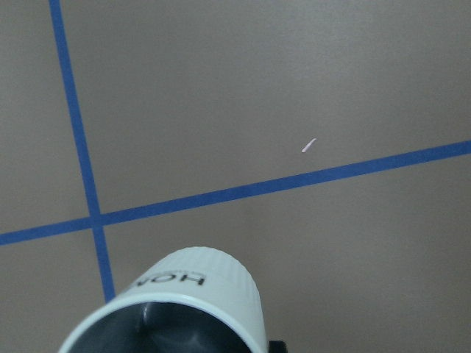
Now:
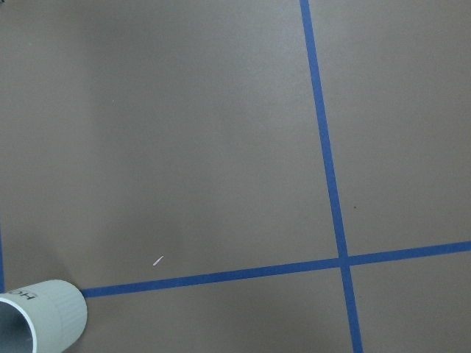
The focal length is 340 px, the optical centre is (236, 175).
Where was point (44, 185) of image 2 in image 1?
[136, 59]
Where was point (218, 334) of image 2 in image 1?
[404, 238]
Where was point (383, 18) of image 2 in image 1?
out of view
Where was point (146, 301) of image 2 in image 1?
[296, 201]
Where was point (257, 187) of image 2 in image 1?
[446, 30]
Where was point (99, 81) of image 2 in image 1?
out of view
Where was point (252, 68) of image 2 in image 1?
out of view
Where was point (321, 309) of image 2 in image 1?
out of view
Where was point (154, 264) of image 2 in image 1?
[302, 151]
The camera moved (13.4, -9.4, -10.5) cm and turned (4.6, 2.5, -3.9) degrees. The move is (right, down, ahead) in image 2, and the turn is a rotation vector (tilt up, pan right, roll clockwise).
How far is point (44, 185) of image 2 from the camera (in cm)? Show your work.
In image 1: (136, 59)
Lens distortion: small
Corrected for the turn = (136, 59) rotated by (-4.6, -2.5, 3.9) degrees = (130, 81)
Shift in y = 81 − 185 = -104 px
Pixels from centre = 81 − 175 = -94 px
Depth = (focal length × move down − pixels from centre × move ahead) ÷ shift = (340 × (-9.4) − (-94) × (-10.5)) ÷ (-104) = (-3196 − 987) ÷ (-104) = -4183 ÷ (-104) = 40.2 cm
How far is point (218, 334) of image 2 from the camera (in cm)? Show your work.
In image 1: (404, 238)
Lens distortion: small
Corrected for the turn = (404, 238) rotated by (-4.6, -2.5, 3.9) degrees = (383, 276)
Shift in x = 383 − 218 = 165 px
Pixels from centre = 383 − 236 = 147 px
Depth = (focal length × move right − pixels from centre × move ahead) ÷ shift = (340 × 13.4 − 147 × (-10.5)) ÷ 165 = (4556 − (-1543.5)) ÷ 165 = 6099.5 ÷ 165 = 37.0 cm
